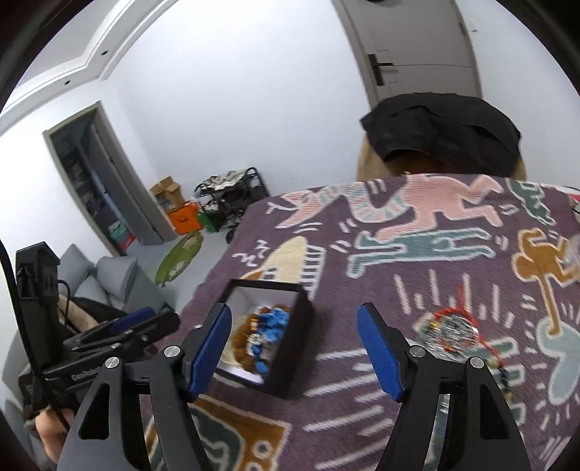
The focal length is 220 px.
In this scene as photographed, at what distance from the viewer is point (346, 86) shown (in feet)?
3.870

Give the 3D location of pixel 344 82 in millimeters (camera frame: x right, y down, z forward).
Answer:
(344, -1120, 1161)

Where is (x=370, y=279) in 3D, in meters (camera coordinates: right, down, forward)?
(0.100, 0.039, 0.277)

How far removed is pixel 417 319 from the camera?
21.2cm

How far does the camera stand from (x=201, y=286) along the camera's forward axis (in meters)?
0.363

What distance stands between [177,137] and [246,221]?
1.904 m

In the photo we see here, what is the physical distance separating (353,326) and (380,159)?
0.461 metres

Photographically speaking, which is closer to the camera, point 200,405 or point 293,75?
point 200,405

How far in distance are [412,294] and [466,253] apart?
0.109m

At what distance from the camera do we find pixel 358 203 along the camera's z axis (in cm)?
40.9

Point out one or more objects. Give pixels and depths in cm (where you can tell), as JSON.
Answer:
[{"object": "blue bracelet", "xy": [273, 324]}, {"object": "box", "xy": [290, 362], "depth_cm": 20.6}]

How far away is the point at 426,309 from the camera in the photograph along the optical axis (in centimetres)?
21.6

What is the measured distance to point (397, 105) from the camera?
481 millimetres

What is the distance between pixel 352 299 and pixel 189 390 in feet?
0.760

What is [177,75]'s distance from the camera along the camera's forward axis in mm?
1280

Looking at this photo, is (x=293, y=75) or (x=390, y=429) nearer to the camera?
(x=390, y=429)

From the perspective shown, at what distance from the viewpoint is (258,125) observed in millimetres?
1532

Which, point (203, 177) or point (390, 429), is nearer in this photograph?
point (390, 429)
